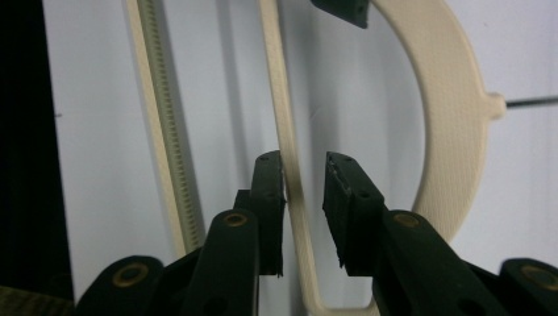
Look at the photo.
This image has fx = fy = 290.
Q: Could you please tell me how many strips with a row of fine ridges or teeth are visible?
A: There is one strip with a row of fine ridges.
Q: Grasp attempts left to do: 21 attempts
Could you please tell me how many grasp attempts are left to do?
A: There are 21 grasp attempts left to do.
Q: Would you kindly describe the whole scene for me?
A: A black gripper with two fingers reaches in from the bottom of the view, with a pale beige bar between its fingers. The bar belongs to a beige piece with a wide curved section on the right, and a ribbed strip lies to the left. Everything is set against a whitish surface, with a dark area along the left edge.
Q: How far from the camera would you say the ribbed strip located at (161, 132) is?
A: 0.118 m
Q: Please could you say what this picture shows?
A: The picture shows a black two-fingered gripper around a thin bar of a beige curved piece, with a ribbed strip nearby on a whitish surface.
